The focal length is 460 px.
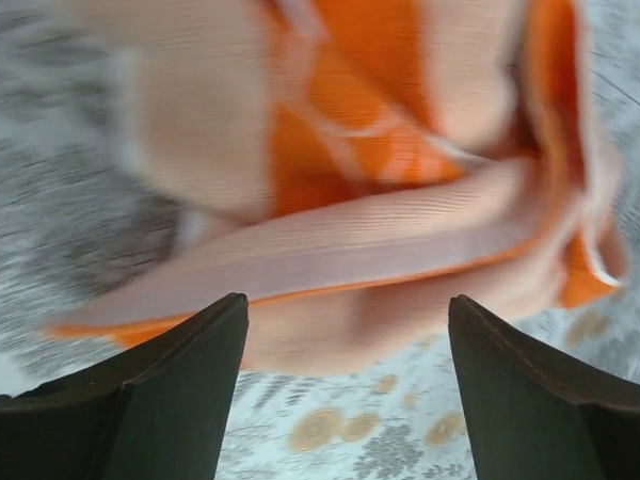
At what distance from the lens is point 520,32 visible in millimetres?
212

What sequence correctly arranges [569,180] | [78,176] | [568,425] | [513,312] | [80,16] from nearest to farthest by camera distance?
[568,425] < [80,16] < [78,176] < [569,180] < [513,312]

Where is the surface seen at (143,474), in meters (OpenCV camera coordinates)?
(-0.030, 0.040, 0.080)

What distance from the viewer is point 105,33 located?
152 millimetres

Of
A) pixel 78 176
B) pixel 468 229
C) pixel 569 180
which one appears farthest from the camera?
pixel 569 180

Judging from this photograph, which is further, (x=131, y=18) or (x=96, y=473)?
(x=131, y=18)

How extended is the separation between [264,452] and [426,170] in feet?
0.69

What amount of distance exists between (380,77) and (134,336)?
0.13 meters

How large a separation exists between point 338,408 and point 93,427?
0.26m

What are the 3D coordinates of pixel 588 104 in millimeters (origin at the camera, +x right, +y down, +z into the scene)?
(142, -72, 232)

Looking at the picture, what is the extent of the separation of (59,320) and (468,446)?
38.8 centimetres

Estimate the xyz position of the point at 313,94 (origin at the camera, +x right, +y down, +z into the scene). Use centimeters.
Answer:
(-0.2, -5.5, 17.4)

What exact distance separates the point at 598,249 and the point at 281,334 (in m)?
0.20

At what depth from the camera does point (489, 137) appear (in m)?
0.21

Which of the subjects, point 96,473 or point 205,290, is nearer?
point 96,473

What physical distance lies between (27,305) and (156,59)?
105mm

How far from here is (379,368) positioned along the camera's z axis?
0.30m

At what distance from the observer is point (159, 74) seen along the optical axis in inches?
6.46

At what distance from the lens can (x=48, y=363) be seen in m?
0.20

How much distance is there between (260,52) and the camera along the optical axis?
17.2 cm

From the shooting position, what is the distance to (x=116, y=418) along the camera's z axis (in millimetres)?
72

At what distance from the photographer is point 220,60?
0.559 ft

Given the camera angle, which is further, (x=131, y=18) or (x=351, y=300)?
(x=351, y=300)
